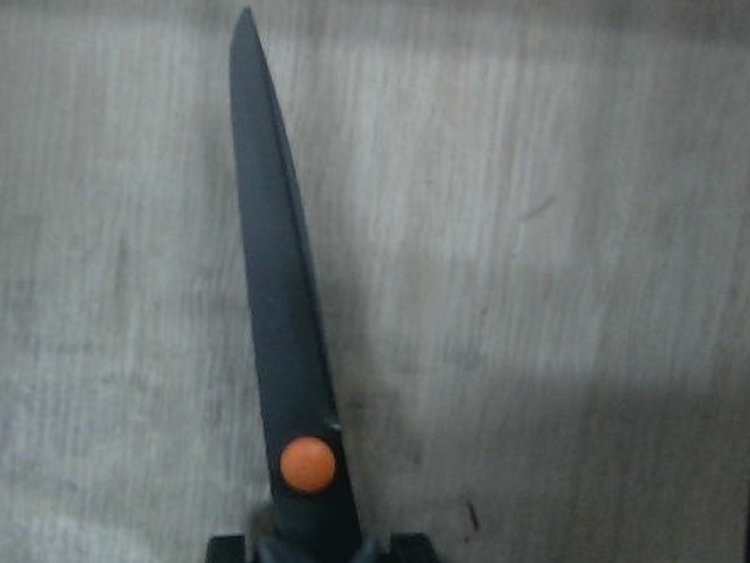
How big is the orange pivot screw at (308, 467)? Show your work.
True size ~ 1.1 cm
Edge pixels: (308, 437), (308, 494)
Size in the image = 494 - 437 = 57 px
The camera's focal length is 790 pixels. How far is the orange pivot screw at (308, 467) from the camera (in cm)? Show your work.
Depth = focal length * true size / size in the image = 790 * 1.1 / 57 = 15.2 cm
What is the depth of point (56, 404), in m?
0.156
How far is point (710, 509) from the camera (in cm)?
15.3
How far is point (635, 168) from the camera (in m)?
0.147
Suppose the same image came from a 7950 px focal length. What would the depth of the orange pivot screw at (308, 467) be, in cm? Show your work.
Depth = focal length * true size / size in the image = 7950 * 1.1 / 57 = 153.4 cm
